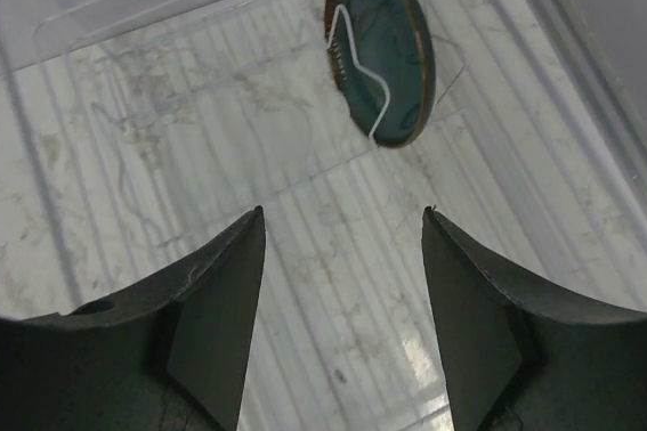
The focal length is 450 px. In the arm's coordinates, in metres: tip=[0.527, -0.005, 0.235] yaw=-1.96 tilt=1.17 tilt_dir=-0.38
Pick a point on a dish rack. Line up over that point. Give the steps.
Dish rack: pixel (158, 89)
Where the gripper would land: (348, 266)
Error right in the image ~ -0.168 m
Error up in the image ~ 0.155 m
Image right, in the arm's axes = (cos(yaw), sin(yaw)) = (cos(-1.96), sin(-1.96)) = (-0.379, -0.925)
Image up, in the arm's axes = (-sin(yaw), cos(yaw)) = (0.925, -0.379)
Move = error right * image right + error up * image up = -0.168 * (-0.379, -0.925) + 0.155 * (0.925, -0.379) = (0.207, 0.097) m
New position = tip + move = (0.527, -0.005) + (0.207, 0.097) = (0.734, 0.092) m
Length of the move = sqrt(0.207**2 + 0.097**2) = 0.229 m
Lined up before the move (within 0.02 m)? 0.229 >= 0.02, so no
